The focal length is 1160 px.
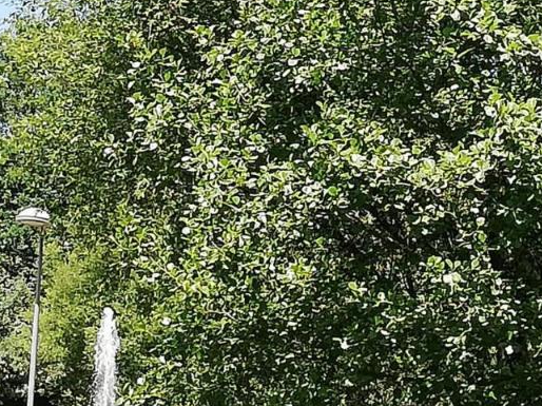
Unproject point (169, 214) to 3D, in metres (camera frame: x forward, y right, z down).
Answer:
(12.92, -1.13, 0.13)

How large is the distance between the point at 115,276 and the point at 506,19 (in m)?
12.3

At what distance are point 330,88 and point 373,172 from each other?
1.31 meters

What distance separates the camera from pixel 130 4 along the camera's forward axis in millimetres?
14407

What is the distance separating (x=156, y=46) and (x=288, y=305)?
5.29 metres

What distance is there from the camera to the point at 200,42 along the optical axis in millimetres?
10010

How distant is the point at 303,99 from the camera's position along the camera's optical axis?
965cm

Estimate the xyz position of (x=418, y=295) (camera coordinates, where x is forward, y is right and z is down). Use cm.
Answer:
(817, 104, 65)

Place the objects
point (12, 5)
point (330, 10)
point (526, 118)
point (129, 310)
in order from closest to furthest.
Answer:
point (526, 118) → point (330, 10) → point (12, 5) → point (129, 310)

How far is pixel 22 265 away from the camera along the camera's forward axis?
50.3m

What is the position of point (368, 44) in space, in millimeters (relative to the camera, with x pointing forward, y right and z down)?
(8641, 728, -1181)

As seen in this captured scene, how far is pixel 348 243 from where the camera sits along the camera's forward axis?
9.11 m

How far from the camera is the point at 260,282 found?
8.91m

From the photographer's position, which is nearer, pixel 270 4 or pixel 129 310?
pixel 270 4

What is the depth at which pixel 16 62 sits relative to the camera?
20.3 meters

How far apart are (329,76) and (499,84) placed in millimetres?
1511

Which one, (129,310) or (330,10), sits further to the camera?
(129,310)

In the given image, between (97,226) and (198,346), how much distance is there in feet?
24.1

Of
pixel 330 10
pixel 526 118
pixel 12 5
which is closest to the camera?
pixel 526 118

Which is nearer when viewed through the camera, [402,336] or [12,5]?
[402,336]

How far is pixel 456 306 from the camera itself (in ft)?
25.1

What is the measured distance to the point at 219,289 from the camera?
359 inches

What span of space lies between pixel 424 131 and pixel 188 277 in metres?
2.23
